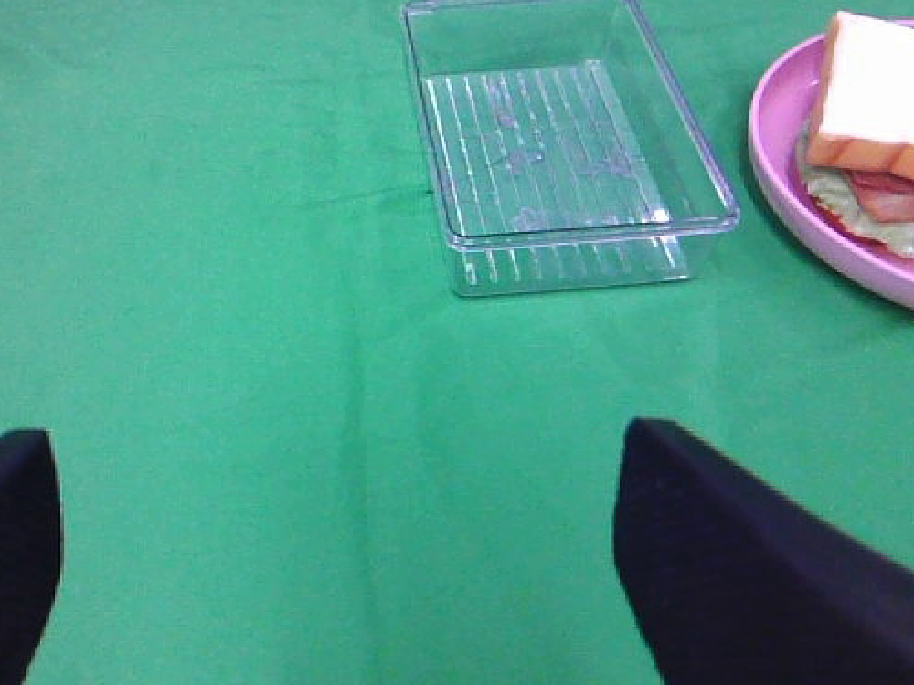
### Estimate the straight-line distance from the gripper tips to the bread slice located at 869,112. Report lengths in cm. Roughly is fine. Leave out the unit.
42

